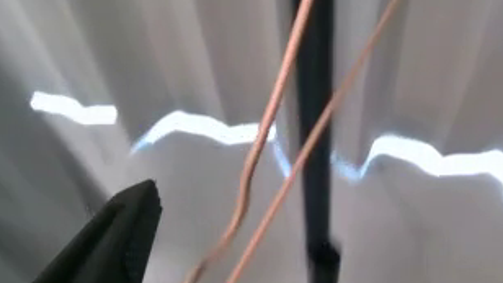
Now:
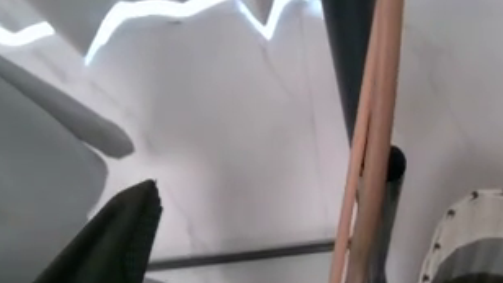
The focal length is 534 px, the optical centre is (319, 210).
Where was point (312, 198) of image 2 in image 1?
out of view
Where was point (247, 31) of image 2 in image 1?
[274, 170]
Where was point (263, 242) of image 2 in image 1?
out of view
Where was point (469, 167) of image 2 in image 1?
out of view
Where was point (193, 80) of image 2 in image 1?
[213, 192]
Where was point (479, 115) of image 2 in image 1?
out of view
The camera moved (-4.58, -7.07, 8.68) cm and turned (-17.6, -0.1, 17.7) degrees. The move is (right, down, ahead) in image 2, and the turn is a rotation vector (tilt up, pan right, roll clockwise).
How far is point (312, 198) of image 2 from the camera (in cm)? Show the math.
Same point in image 1: out of view, so can't triangulate
Depth ≈ 109.5 cm
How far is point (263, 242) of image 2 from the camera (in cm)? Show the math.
Same point in image 1: out of view, so can't triangulate
Depth ≈ 108.7 cm
